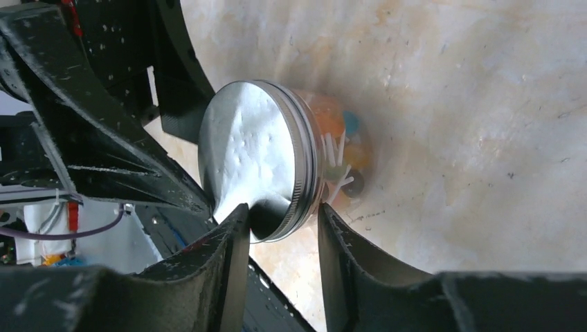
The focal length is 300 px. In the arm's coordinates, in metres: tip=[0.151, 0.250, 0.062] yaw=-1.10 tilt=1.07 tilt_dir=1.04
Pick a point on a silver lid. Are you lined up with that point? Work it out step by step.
Silver lid: at (255, 151)
Going straight down, the gripper lands at: (285, 209)
Gap right in the image ≈ -0.006 m
Gap up in the image ≈ 0.028 m
Image right, in the arm's axes = (cos(yaw), sin(yaw)) = (cos(-1.10), sin(-1.10)) = (0.454, -0.891)
Image up, in the arm's axes = (-sin(yaw), cos(yaw)) = (0.891, 0.454)
Move = gap right × image right + gap up × image up = -0.006 × (0.454, -0.891) + 0.028 × (0.891, 0.454) = (0.022, 0.018) m
Target = tip + move = (0.151, 0.250) + (0.022, 0.018) = (0.173, 0.268) m
Distance to move = √(0.022² + 0.018²) = 0.028 m
Lined up (within 0.02 m)? 0.028 ≥ 0.02, so no
